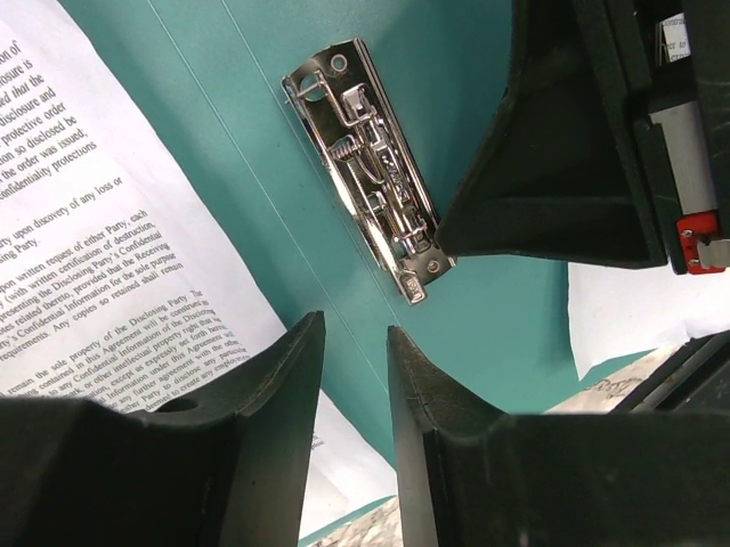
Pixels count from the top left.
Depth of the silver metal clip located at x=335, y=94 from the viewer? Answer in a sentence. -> Its depth is about 16 centimetres.
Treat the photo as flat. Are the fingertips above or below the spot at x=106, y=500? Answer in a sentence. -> The fingertips appear above the spot at x=106, y=500 in the photo.
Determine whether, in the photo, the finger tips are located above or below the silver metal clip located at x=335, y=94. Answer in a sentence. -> In the photo, the finger tips are below the silver metal clip located at x=335, y=94.
